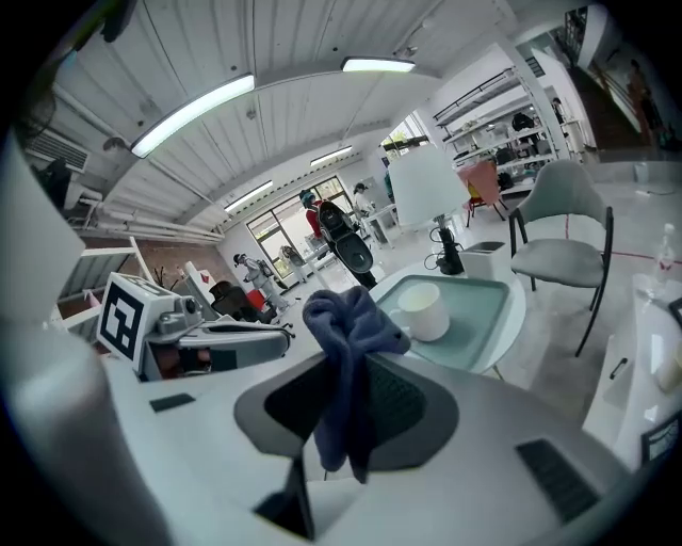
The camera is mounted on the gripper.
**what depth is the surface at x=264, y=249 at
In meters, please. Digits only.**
4.512

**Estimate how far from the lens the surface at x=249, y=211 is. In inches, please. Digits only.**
164.1

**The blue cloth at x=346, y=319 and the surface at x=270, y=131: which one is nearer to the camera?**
blue cloth at x=346, y=319

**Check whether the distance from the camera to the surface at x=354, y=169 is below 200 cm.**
No.

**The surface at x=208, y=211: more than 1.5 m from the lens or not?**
Yes.

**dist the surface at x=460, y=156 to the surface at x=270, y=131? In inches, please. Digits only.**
136.3

